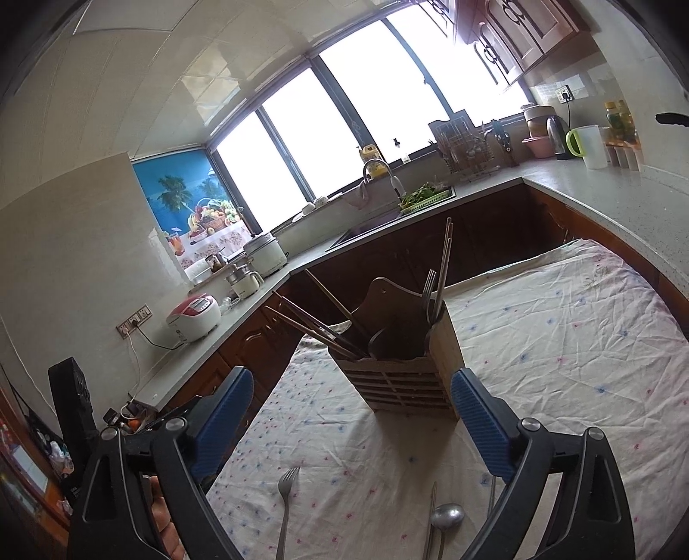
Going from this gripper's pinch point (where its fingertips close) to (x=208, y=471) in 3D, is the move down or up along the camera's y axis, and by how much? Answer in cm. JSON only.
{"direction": "down", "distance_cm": 2.0}

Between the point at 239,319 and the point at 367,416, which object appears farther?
the point at 239,319

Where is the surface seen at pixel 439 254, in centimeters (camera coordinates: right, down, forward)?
(45.2, -20.8, 129.1)

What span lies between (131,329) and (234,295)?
0.81 meters

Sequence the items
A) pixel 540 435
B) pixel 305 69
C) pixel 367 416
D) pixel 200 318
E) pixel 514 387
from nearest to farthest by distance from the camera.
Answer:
pixel 540 435
pixel 514 387
pixel 367 416
pixel 200 318
pixel 305 69

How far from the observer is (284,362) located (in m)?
1.42

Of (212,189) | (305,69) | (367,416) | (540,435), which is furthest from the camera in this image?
(212,189)

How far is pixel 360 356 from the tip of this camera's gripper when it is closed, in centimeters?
22.0

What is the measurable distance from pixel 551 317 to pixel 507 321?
8.1 centimetres

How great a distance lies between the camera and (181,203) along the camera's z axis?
5.816ft

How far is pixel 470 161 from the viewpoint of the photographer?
129.1cm

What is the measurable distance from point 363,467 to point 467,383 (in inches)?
10.89

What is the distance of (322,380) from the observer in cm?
52.5

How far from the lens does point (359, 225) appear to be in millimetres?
1863

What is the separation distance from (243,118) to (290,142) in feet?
1.83

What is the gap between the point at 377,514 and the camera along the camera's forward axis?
0.736ft

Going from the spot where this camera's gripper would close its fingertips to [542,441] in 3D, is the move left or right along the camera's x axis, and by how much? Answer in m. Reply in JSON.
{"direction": "right", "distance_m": 0.059}

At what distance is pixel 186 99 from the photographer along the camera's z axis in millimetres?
1209

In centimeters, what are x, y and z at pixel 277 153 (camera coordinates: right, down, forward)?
(-63.0, -123.8, 201.7)

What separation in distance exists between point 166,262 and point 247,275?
0.61 meters

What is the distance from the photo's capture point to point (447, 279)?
134.4cm

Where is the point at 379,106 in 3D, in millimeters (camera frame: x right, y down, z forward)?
(217, -1397, 1591)

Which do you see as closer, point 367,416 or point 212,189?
point 367,416

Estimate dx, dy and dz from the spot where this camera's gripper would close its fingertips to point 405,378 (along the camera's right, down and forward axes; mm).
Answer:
(63, 59, 165)

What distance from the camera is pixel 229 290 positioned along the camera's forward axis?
1844 millimetres

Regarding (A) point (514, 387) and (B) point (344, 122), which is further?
(B) point (344, 122)

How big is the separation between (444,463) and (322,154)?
218.7cm
